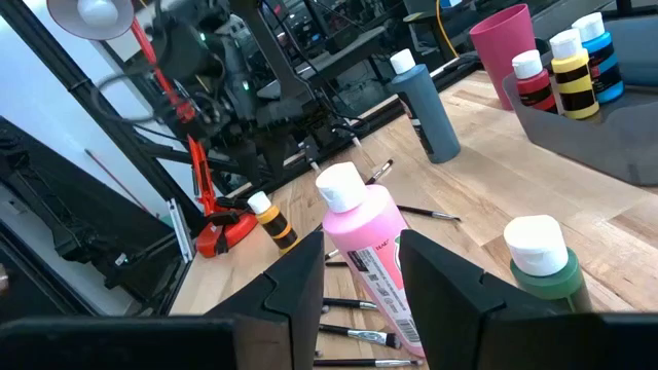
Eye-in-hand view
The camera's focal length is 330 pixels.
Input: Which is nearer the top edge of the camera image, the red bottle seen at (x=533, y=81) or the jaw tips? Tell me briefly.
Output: The red bottle seen at (x=533, y=81) is closer to the top edge than the jaw tips.
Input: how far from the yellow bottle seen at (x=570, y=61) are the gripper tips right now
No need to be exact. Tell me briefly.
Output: Around 0.40 m to the yellow bottle seen at (x=570, y=61).
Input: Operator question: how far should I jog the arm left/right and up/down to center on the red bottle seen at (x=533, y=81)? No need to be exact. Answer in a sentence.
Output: I'd say 0.22 m to the right and 0.03 m up.
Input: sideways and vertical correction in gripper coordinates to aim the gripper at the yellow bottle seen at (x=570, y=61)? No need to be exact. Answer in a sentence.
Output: In the tool frame, pointing the fingers straight at the yellow bottle seen at (x=570, y=61) calls for a shift of 0.25 m to the right and 0.06 m up.
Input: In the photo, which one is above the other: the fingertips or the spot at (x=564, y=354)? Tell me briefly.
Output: In the photo, the fingertips are above the spot at (x=564, y=354).
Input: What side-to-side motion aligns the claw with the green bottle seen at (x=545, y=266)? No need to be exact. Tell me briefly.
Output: Best guess: 0.10 m to the right.
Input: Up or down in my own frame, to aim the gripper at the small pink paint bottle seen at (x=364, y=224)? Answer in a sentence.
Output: In the gripper's own frame, pointing straight at the small pink paint bottle seen at (x=364, y=224) requires the gripper to move down.
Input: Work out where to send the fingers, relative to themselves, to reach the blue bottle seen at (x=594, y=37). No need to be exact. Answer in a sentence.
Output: It needs 0.29 m to the right, 0.08 m up and 0.32 m forward.
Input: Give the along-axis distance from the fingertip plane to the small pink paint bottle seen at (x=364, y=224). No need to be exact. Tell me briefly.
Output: Still 0.08 m.
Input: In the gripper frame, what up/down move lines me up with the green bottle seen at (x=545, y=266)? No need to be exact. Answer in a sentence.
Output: The gripper's vertical error to the green bottle seen at (x=545, y=266), expressed in its own frame, is 0.04 m down.
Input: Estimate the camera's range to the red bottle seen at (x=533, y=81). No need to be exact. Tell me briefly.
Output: 0.38 m, roughly.
